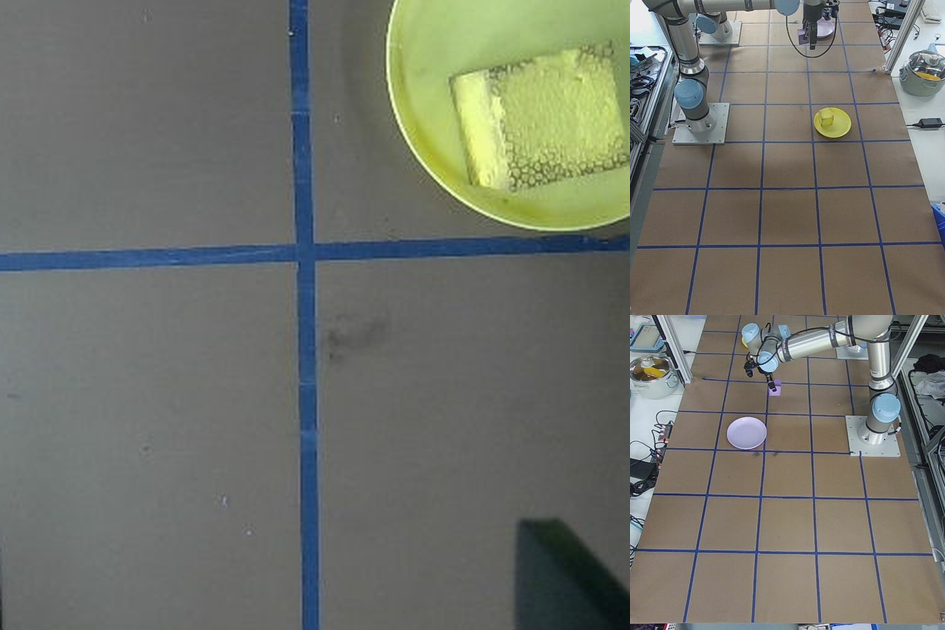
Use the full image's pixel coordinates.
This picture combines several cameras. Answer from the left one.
the yellow block @ (543, 116) grip opening: 7.8 cm
depth at the yellow block @ (543, 116): 39.7 cm
